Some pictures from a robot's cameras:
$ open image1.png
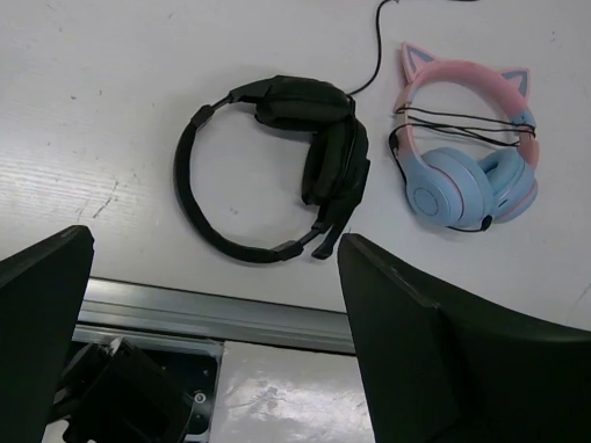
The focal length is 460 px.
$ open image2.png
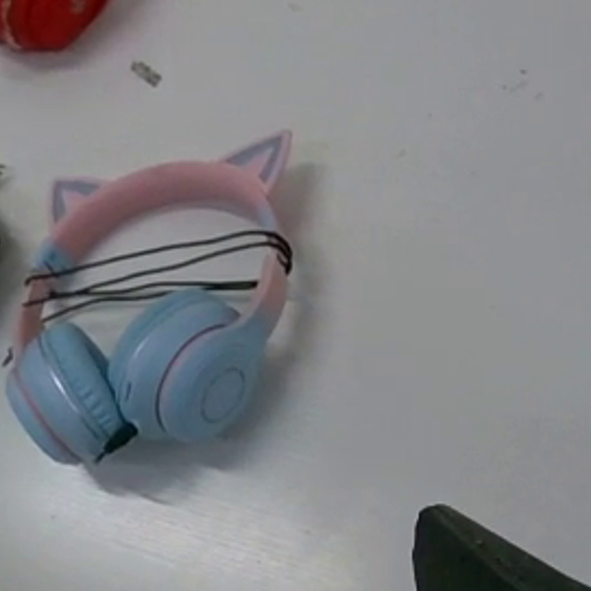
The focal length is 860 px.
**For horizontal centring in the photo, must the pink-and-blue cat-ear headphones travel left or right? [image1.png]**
left

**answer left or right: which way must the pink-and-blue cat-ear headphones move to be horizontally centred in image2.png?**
right

